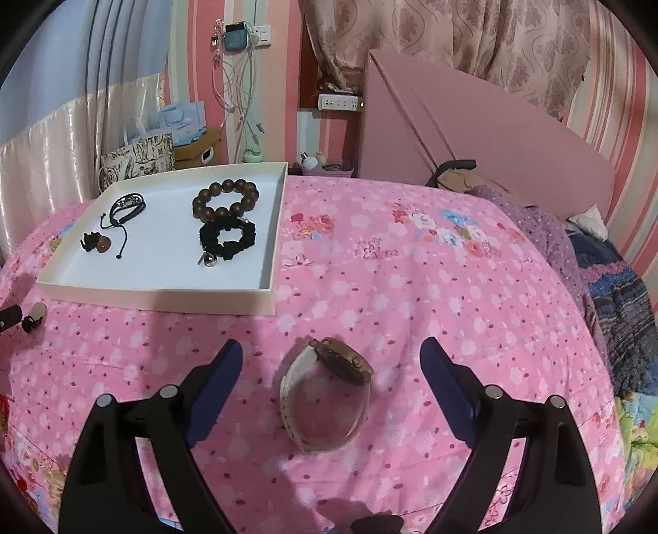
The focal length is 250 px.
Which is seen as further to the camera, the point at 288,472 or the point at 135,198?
the point at 135,198

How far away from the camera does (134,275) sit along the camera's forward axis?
8.55 inches

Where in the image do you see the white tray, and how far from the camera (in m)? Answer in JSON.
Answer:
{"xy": [156, 293], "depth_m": 0.175}

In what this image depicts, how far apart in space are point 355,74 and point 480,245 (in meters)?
0.84

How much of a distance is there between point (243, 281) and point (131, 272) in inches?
5.51

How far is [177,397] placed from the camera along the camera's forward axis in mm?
64

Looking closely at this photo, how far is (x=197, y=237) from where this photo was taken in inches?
10.45

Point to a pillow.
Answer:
[592, 220]

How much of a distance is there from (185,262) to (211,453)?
0.19 metres

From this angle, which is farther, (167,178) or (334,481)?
(167,178)

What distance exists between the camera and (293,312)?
0.21 m

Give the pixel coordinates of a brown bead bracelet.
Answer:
(224, 199)

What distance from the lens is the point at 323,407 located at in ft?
0.51

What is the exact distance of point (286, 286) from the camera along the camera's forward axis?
9.00 inches

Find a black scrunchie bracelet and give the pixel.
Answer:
[228,238]

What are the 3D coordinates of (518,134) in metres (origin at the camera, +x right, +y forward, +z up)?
(0.832, 0.765, 0.598)

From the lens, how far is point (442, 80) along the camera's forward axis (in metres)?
0.67

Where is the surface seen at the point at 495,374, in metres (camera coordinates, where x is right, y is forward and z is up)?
(0.139, 0.167, -0.089)

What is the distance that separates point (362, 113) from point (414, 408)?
0.86m

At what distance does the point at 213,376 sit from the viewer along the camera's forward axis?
3.15 inches

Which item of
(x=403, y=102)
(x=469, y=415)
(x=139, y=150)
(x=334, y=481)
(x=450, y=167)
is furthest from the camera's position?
(x=450, y=167)
